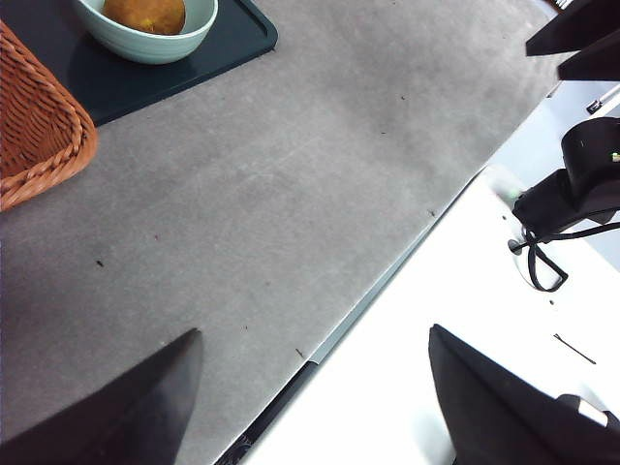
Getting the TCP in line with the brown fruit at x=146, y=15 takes 14.3 cm left and 11.2 cm up.
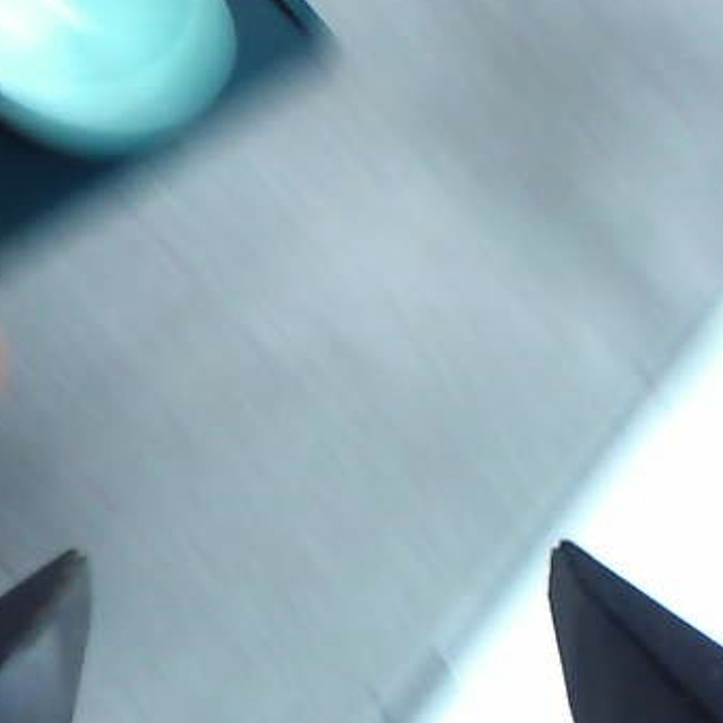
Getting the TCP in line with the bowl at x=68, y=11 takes 12.2 cm left and 5.8 cm up.
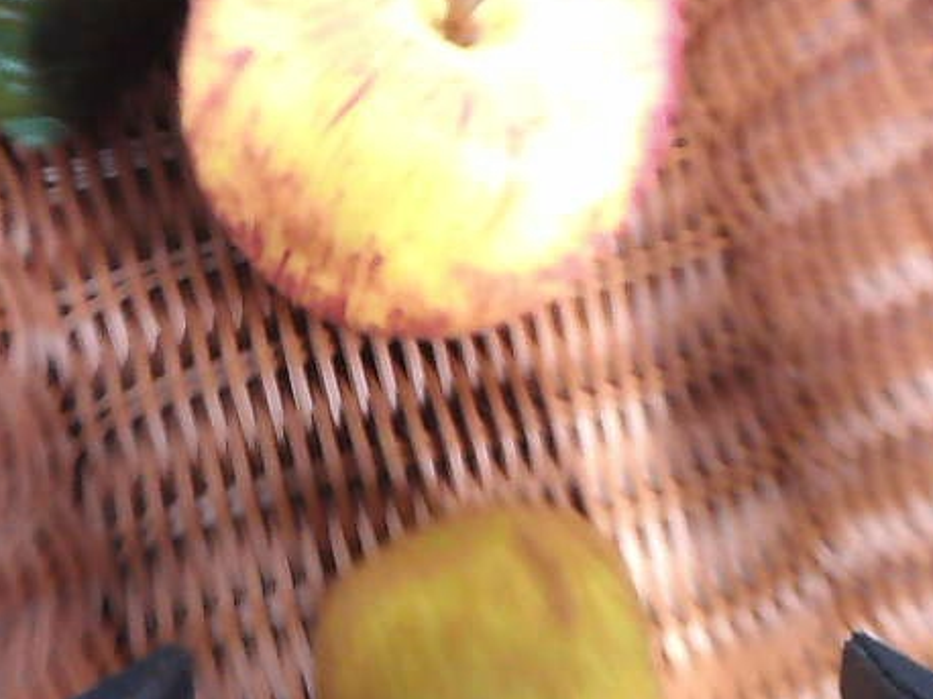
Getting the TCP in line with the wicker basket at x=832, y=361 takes 5.7 cm right and 2.5 cm up.
